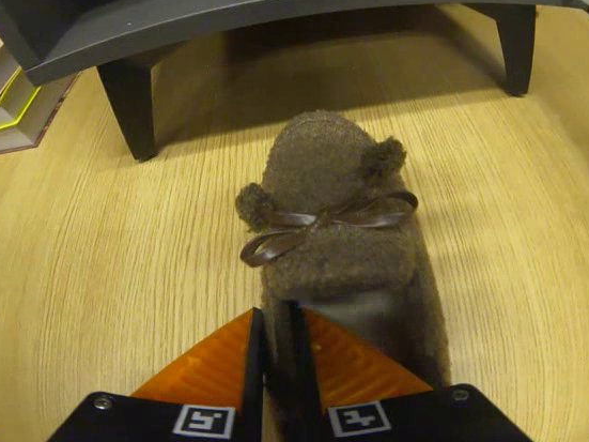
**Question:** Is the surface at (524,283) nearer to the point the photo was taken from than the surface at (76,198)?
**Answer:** yes

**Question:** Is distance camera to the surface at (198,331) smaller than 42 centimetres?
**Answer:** yes

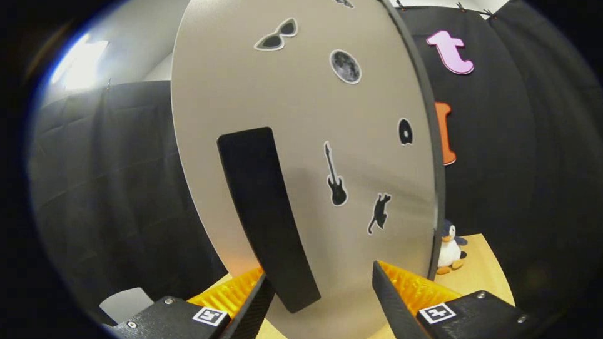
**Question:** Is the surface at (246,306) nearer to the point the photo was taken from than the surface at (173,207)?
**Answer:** yes

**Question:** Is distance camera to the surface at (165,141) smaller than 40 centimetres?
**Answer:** no

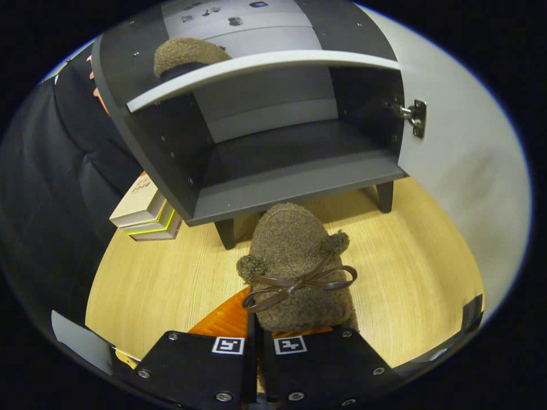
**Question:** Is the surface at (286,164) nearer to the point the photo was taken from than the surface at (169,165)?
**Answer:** no

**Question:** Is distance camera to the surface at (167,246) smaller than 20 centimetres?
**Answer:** no

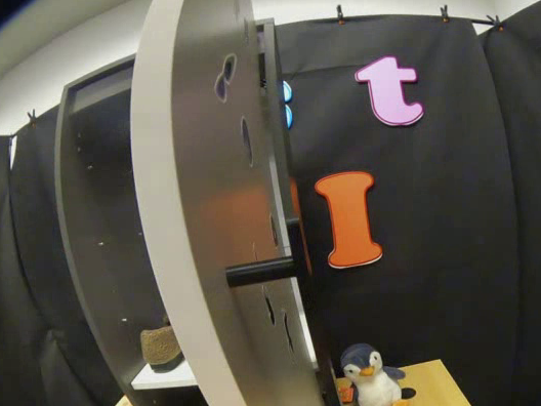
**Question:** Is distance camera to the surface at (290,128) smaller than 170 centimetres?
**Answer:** yes

